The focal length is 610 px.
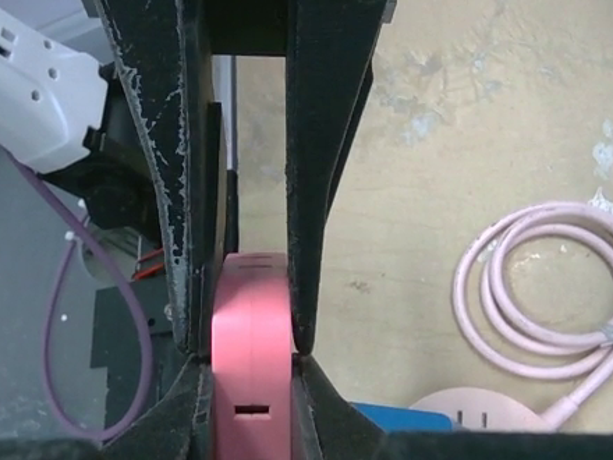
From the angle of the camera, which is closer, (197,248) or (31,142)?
(197,248)

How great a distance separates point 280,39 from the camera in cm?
15.3

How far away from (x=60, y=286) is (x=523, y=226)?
37.4 cm

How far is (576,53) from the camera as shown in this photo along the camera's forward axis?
1.384ft

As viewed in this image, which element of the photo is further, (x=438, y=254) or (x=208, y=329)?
(x=438, y=254)

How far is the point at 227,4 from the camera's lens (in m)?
0.139

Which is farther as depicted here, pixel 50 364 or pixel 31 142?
pixel 50 364

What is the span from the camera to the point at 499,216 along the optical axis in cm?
39.9

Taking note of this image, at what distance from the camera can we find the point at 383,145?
0.452 meters

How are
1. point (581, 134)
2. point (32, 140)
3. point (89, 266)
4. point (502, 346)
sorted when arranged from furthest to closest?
point (89, 266)
point (581, 134)
point (502, 346)
point (32, 140)

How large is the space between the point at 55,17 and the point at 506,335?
586 millimetres

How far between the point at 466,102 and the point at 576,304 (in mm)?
161

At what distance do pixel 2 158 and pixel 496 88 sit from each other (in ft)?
1.594

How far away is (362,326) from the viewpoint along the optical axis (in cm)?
40.5

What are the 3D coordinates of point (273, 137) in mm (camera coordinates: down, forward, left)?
(-75, 494, 28)

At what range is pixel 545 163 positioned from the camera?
0.400 m

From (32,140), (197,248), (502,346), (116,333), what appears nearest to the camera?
(197,248)

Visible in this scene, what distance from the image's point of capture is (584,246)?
37.3 cm

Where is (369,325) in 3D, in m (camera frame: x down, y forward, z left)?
(0.063, 0.403, -0.041)

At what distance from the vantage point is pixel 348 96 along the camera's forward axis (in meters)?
0.107

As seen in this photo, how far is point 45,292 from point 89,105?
23.5 cm

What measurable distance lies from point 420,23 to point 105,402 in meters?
0.381

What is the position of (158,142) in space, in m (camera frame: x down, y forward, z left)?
(-0.016, 0.107, 0.027)
